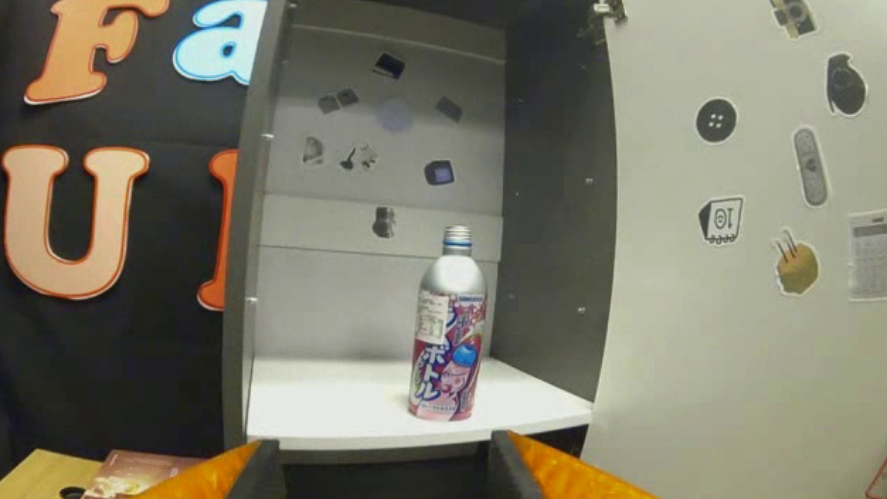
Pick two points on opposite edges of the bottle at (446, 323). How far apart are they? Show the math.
True size ≈ 6.4 cm
Edge pixels: (416, 320), (485, 327)
Apparent size = √((485 - 416)² + (327 - 320)²) = 69 px
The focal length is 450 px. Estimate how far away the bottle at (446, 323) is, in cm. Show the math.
Depth = focal length · true size / apparent size = 450 · 6.4 / 69 = 41.7 cm
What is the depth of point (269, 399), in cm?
40.8
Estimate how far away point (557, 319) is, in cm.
50.1
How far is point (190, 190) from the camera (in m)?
0.725
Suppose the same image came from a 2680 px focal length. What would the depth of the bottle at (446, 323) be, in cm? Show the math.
Depth = focal length · true size / apparent size = 2680 · 6.4 / 69 = 248.6 cm
